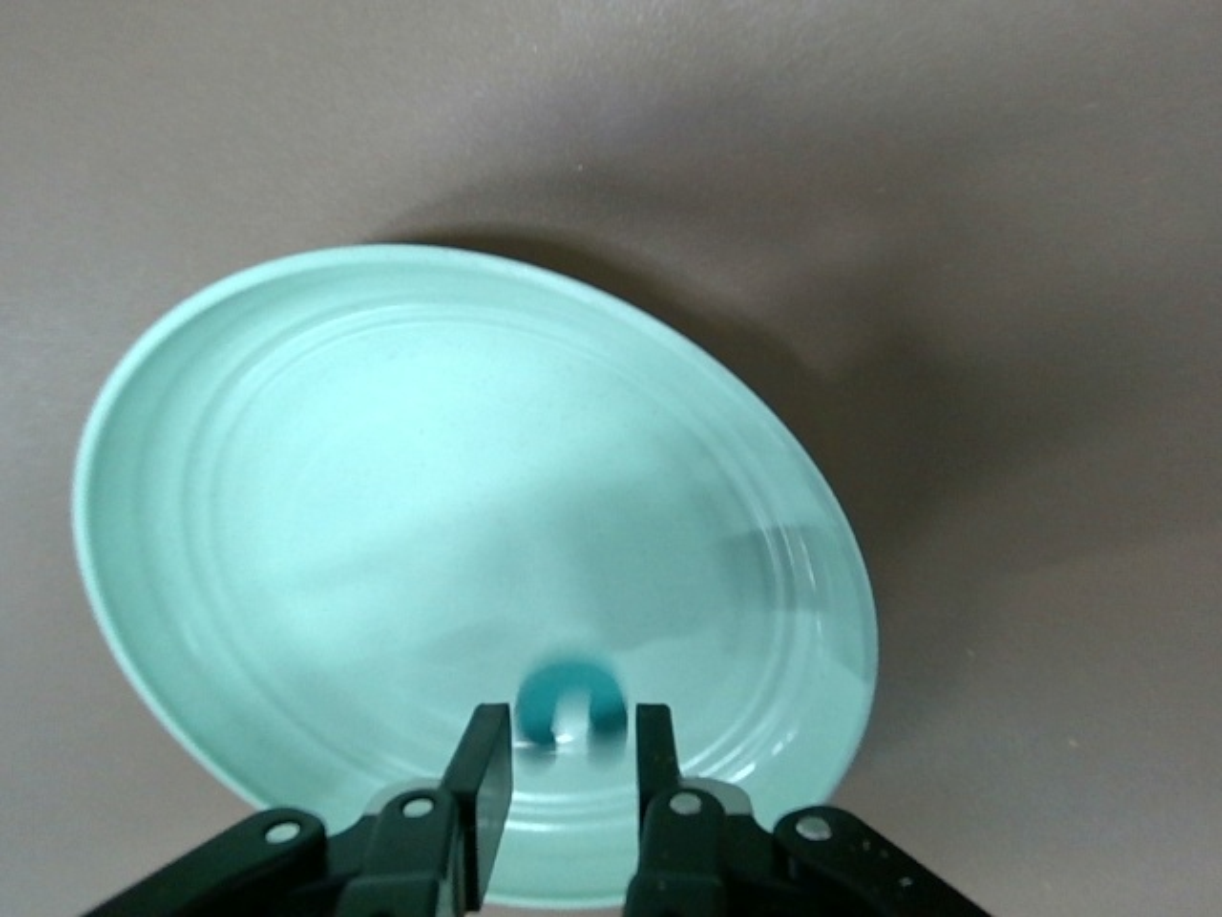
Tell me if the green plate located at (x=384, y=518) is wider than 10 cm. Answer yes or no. yes
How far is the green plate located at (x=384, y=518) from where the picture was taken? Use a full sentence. From the viewpoint of this photo, the green plate located at (x=384, y=518) is 18.7 cm away.
